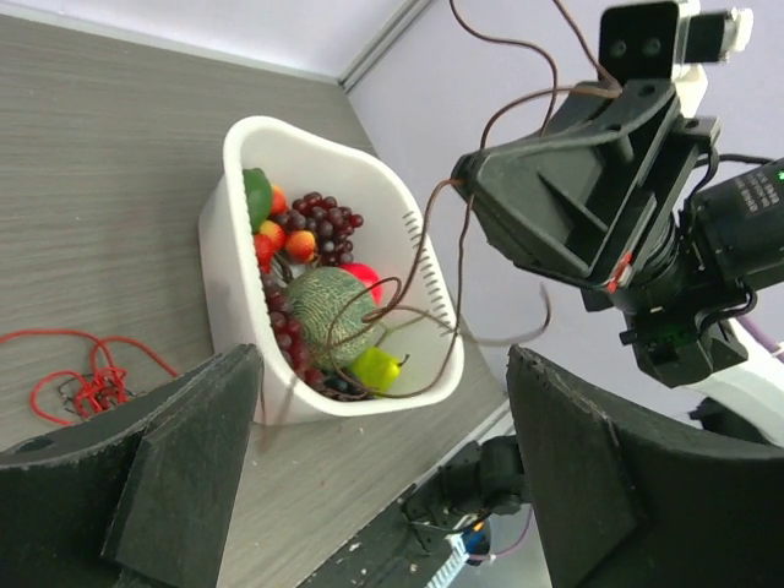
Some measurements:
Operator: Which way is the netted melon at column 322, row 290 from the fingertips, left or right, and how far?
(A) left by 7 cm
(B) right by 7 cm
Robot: A
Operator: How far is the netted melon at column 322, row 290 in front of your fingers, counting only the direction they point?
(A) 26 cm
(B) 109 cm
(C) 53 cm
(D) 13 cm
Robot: A
